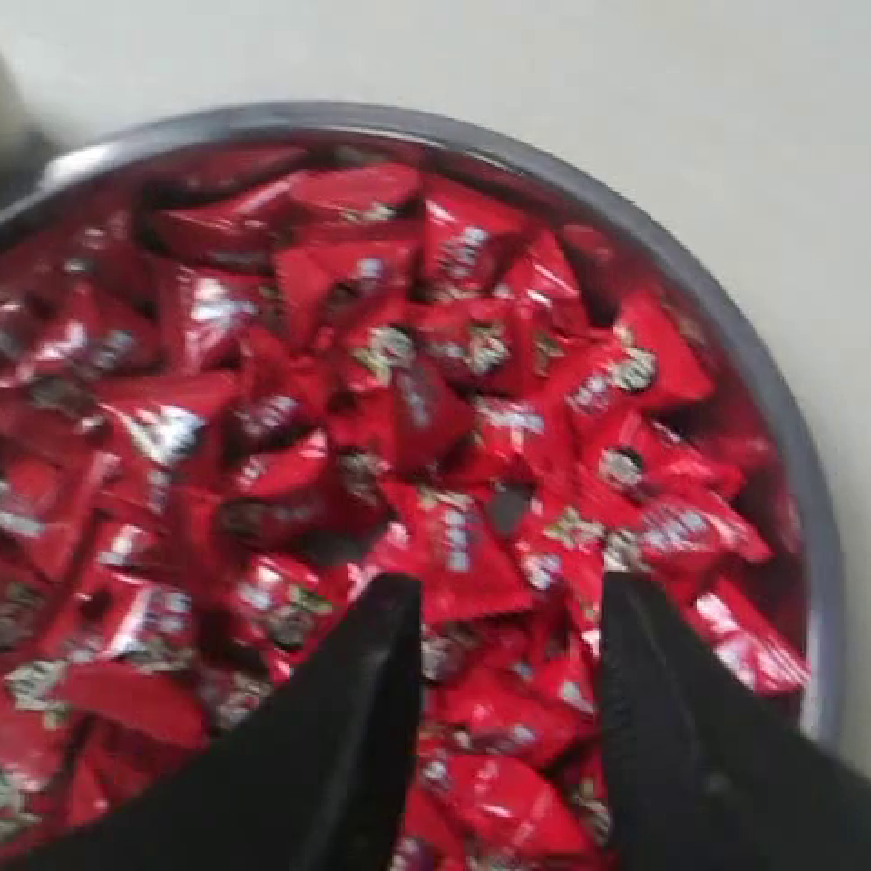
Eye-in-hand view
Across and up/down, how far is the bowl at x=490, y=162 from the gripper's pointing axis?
left by 0.5 cm and up by 5.0 cm
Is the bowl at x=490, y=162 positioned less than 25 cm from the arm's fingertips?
yes
